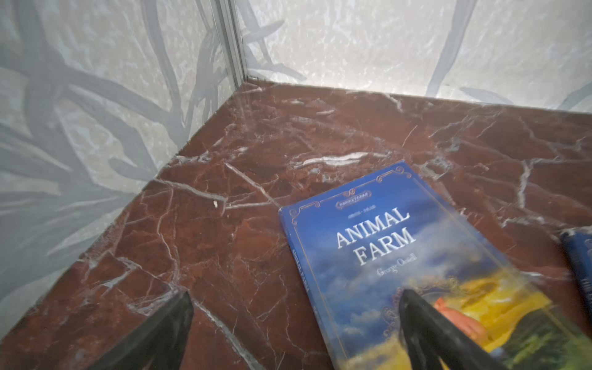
left or right the book at column 360, row 249: right
